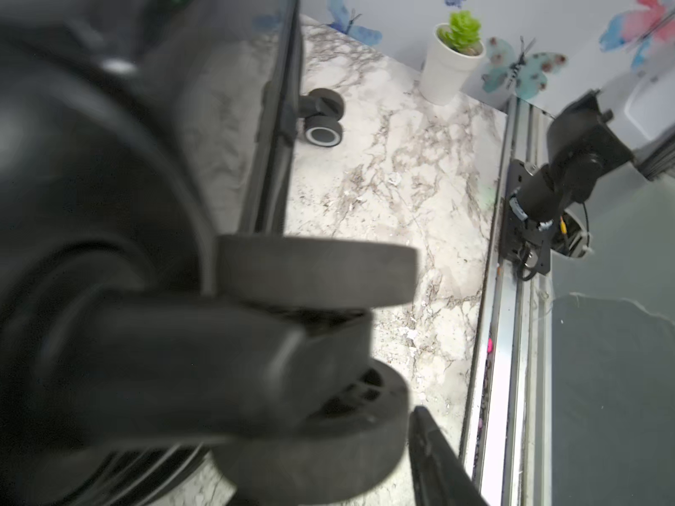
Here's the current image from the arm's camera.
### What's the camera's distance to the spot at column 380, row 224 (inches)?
14.6

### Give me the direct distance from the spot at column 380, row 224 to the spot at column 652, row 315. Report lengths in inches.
16.1

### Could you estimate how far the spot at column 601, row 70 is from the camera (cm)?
50.9

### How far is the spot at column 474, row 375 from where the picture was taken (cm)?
30.0

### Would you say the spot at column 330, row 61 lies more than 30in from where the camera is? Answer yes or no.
no

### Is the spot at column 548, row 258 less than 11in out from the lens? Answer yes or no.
no

